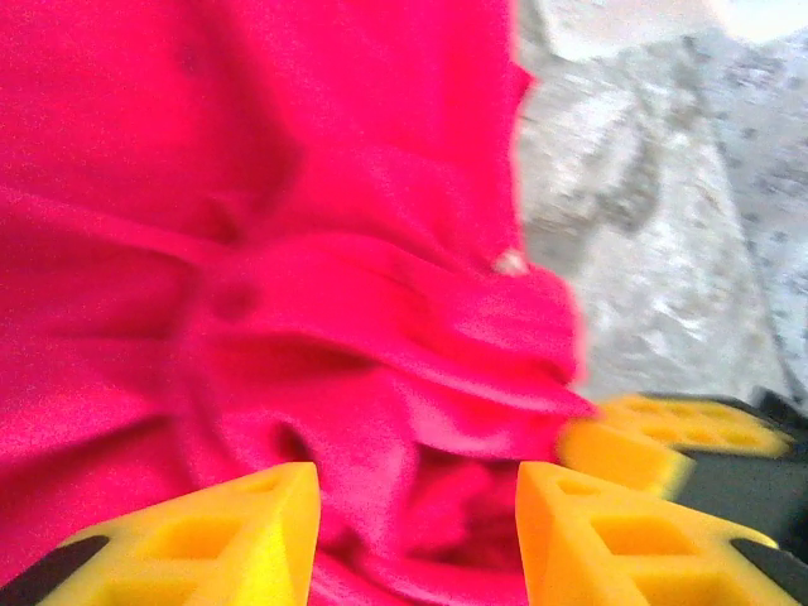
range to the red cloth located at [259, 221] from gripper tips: 11 cm
